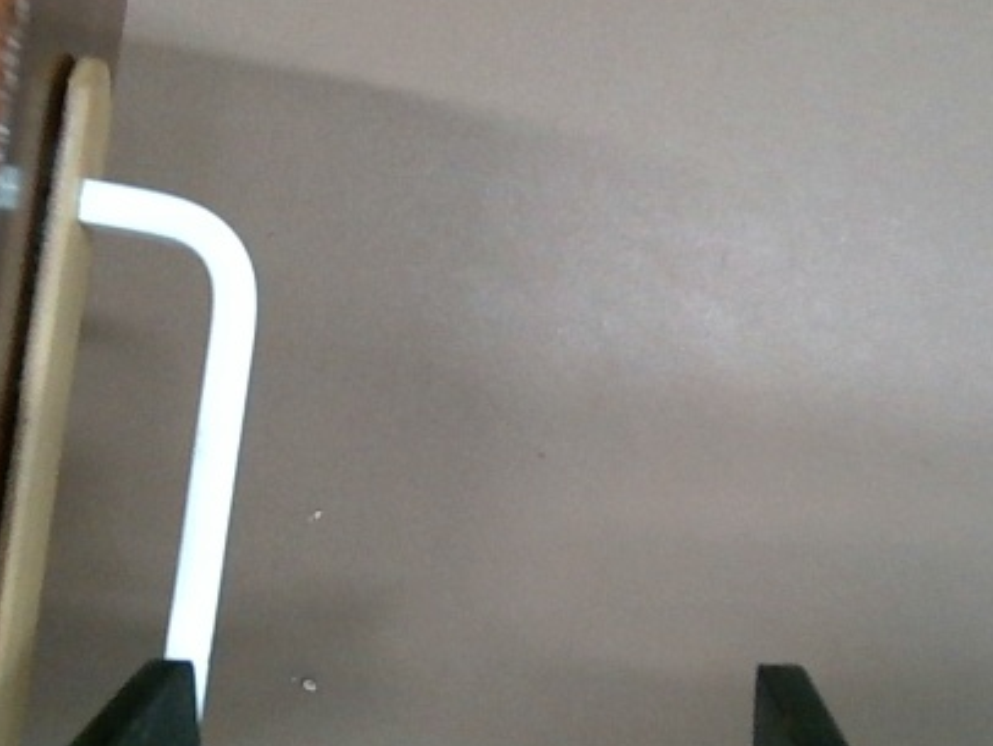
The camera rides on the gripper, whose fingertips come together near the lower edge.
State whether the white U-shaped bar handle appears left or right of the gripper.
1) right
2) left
2)
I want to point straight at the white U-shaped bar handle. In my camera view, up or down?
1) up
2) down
1)
